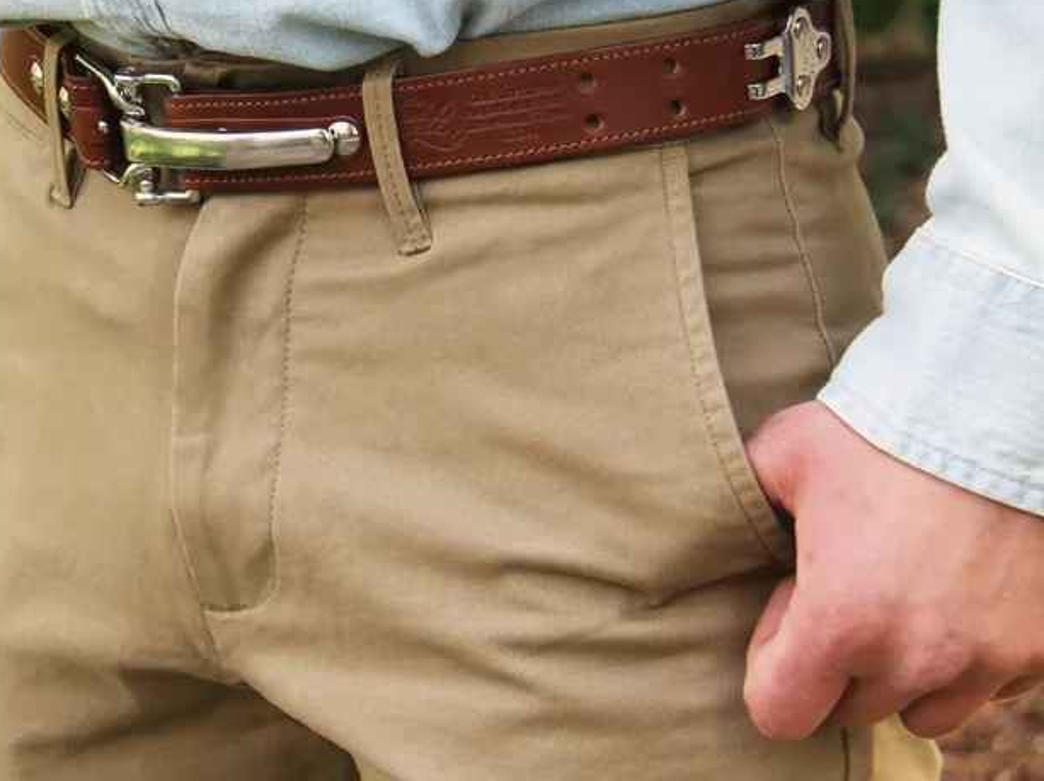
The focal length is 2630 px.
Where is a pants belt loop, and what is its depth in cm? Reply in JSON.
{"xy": [392, 159], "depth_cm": 86.9}
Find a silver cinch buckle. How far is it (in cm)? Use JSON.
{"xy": [201, 148], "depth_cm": 89.1}
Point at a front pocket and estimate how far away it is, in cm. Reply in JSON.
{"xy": [712, 366], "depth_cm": 85.1}
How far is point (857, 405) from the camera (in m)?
0.820
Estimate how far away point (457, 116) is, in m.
0.868
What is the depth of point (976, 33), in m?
0.815
